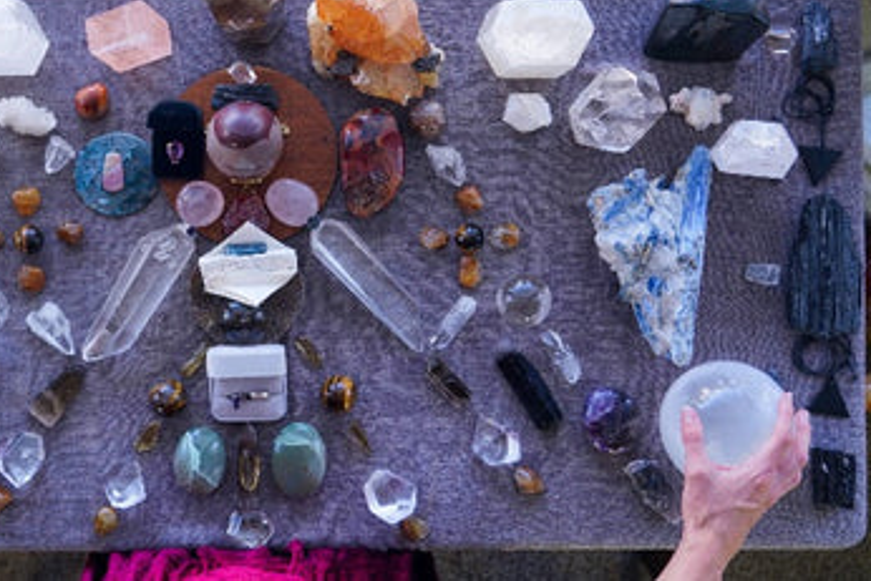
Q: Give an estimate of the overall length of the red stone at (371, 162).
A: 9.6 cm
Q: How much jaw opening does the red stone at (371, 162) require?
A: 5.5 cm
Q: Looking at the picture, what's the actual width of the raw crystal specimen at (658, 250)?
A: 9.3 cm
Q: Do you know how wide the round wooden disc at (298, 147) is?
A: 16.5 cm
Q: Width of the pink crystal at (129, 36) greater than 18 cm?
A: No
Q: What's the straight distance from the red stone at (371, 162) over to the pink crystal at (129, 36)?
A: 24.9 cm
